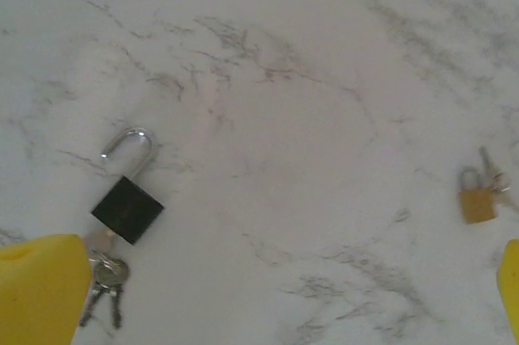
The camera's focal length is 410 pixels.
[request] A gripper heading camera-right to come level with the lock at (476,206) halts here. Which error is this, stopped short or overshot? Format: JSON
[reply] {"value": "stopped short"}
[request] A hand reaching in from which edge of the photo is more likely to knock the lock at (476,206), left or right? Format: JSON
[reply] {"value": "right"}
